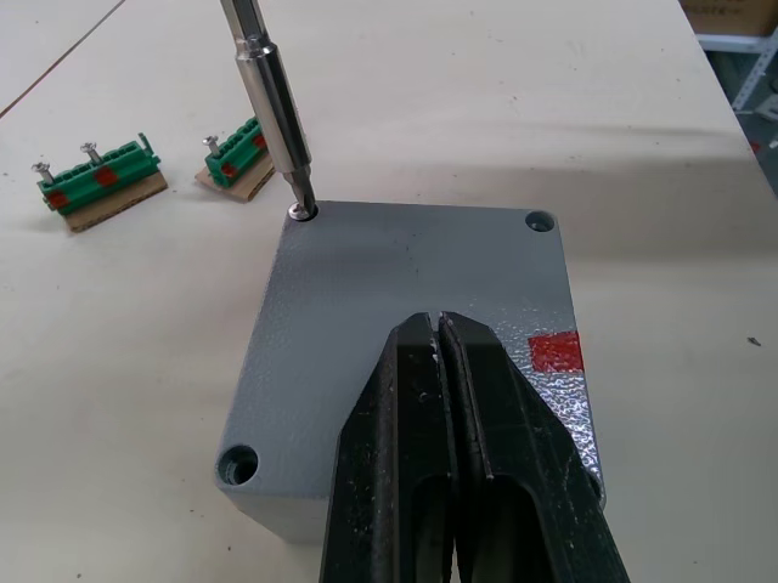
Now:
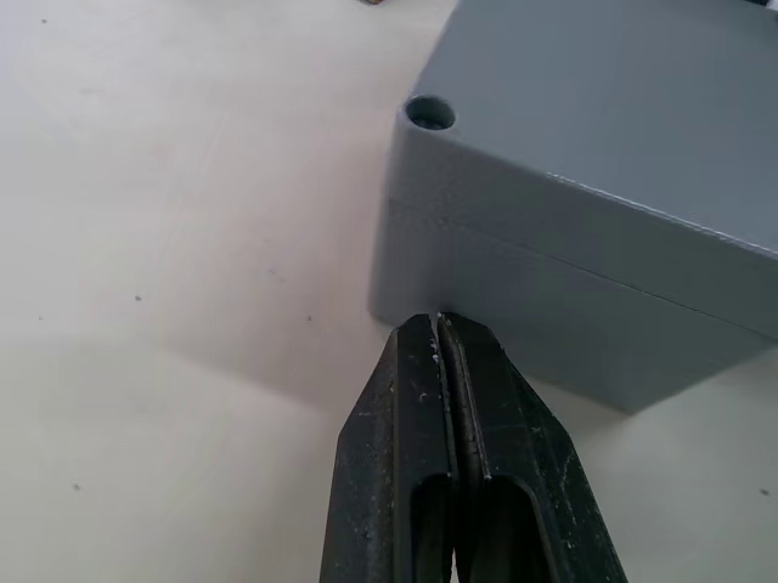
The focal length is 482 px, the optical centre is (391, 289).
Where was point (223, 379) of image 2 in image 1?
out of view
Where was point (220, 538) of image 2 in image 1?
out of view
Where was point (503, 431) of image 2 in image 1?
on the gripper
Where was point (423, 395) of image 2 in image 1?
on the gripper
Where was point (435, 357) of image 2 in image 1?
on the gripper
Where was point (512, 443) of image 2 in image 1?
on the gripper
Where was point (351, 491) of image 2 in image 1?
on the gripper
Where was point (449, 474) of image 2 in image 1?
on the gripper
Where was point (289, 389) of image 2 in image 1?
out of view
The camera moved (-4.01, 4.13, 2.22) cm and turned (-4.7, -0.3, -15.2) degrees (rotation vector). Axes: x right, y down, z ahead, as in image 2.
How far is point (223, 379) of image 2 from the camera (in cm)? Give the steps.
Same point in image 1: out of view, so can't triangulate
Depth ≈ 10.3 cm
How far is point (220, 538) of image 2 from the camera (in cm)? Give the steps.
Same point in image 1: out of view, so can't triangulate
Depth ≈ 8.6 cm
